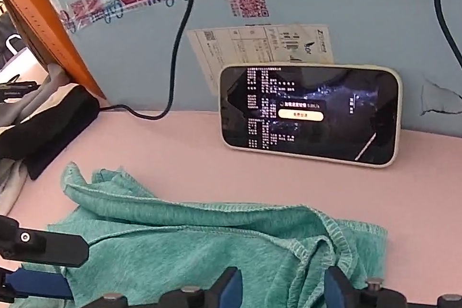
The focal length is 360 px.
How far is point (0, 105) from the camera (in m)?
0.426
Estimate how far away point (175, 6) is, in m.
0.259
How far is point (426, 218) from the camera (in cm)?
22.1
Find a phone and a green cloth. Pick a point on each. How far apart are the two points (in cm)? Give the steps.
Phone: pixel (338, 113), depth ~ 25.4 cm
Green cloth: pixel (152, 247), depth ~ 23.0 cm
Offset across the image ~ 16.2 cm
Depth offset = 25.4 - 23.0 = 2.4 cm
Distance = sqrt(offset across the image**2 + depth offset**2) = sqrt(16.2**2 + 2.4**2) = 16.4 cm
